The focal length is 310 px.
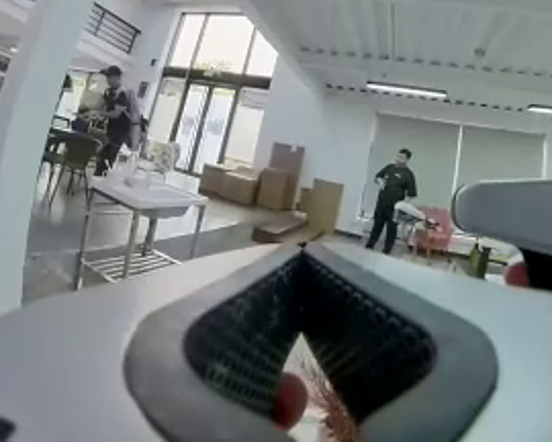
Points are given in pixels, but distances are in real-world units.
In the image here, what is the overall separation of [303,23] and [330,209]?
3.174 metres

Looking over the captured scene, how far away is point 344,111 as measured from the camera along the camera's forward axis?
4833 millimetres

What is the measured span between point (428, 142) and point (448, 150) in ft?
1.187

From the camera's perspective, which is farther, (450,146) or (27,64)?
(450,146)

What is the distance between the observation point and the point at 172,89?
524.2 cm

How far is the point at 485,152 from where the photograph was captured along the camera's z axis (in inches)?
170.12

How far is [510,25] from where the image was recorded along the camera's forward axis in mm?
2037

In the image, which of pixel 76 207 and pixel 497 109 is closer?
pixel 76 207

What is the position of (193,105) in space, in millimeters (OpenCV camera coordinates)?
(-1574, -2043, 5341)

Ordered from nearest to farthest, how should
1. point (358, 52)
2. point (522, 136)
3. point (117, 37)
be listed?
point (358, 52)
point (522, 136)
point (117, 37)

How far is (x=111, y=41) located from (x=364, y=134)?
4.925 meters

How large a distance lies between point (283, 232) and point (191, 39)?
12.567 feet

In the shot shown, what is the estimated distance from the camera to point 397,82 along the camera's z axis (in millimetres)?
3718

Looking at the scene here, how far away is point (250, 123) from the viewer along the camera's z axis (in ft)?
16.974

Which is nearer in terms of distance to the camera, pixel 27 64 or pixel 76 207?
pixel 27 64

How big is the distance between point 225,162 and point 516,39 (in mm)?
4712

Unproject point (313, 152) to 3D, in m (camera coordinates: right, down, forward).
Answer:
(0.638, -1.131, 5.140)

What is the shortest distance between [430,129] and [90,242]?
4.741 metres

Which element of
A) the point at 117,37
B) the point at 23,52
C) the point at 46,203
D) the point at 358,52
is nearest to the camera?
the point at 23,52

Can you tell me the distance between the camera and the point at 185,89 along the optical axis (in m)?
5.277

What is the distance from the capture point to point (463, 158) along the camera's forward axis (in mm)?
4458

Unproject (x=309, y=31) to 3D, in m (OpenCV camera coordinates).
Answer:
(0.403, -2.267, 3.232)

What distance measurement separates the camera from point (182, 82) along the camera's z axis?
519.8 centimetres
